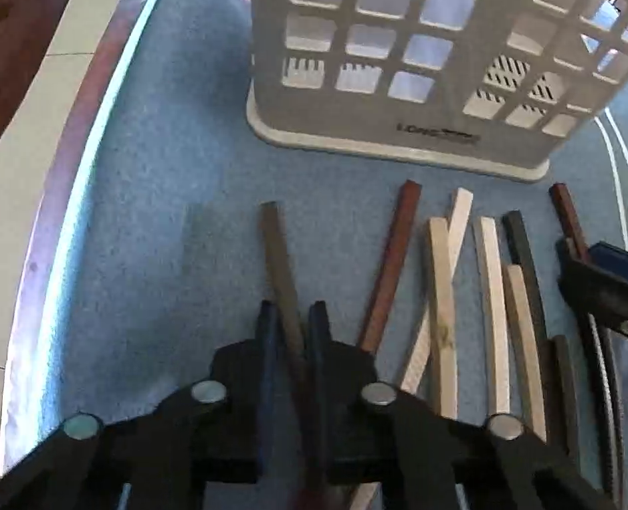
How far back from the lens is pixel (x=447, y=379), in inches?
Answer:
4.8 in.
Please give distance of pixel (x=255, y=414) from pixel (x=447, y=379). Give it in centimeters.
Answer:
7.2 cm.
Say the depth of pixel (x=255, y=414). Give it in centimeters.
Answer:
7.5 cm.
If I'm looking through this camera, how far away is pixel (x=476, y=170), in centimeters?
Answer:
15.2 cm.
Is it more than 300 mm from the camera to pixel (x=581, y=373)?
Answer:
No.
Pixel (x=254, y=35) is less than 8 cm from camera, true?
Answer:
No.
